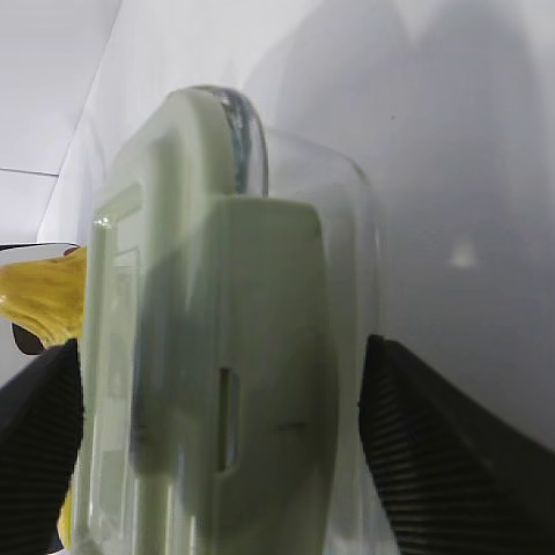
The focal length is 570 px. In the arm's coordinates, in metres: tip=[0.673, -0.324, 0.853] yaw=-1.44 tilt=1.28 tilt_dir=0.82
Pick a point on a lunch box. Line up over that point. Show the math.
Lunch box: pixel (222, 357)
Going straight down, the gripper lands at: (219, 375)
Error right in the image ≈ 0.013 m
Error up in the image ≈ 0.000 m
Image right, in the arm's axes = (cos(yaw), sin(yaw)) = (cos(-1.44), sin(-1.44)) = (0.130, -0.991)
Image up, in the arm's axes = (-sin(yaw), cos(yaw)) = (0.991, 0.130)
Move = error right × image right + error up × image up = 0.013 × (0.130, -0.991) + 0.000 × (0.991, 0.130) = (0.002, -0.013) m
Goal = tip + move = (0.673, -0.324) + (0.002, -0.013) = (0.675, -0.337) m
Distance to move = √(0.002² + (-0.013)²) = 0.013 m
Lined up to begin with (within 0.02 m)? 0.013 < 0.02, so yes
